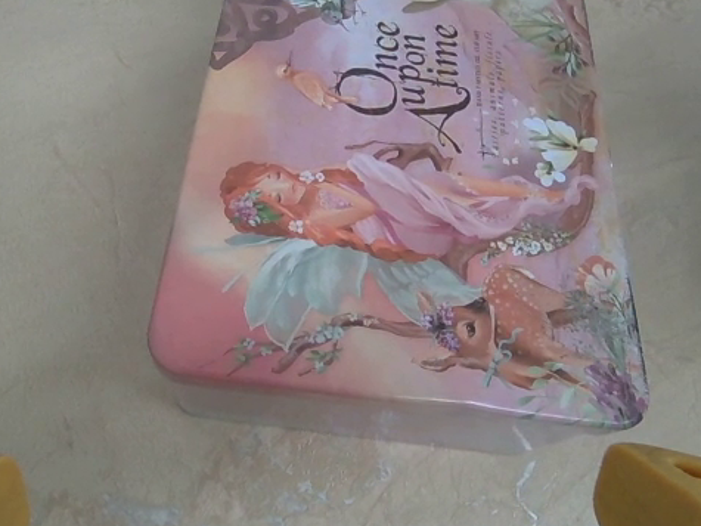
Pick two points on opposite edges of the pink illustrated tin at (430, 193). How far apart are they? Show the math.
Real size ≈ 17.6 cm
Endpoints: (189, 157), (618, 222)
Size in pixels = √((618 - 189)² + (222 - 157)²) = 434 px
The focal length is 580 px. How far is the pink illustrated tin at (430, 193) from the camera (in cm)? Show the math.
Depth = focal length × real size / size in pixels = 580 × 17.6 / 434 = 23.5 cm
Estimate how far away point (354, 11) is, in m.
0.27
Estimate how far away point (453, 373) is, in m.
0.20
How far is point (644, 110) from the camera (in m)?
0.39
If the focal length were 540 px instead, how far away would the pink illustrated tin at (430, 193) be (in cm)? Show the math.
Depth = focal length × real size / size in pixels = 540 × 17.6 / 434 = 21.9 cm
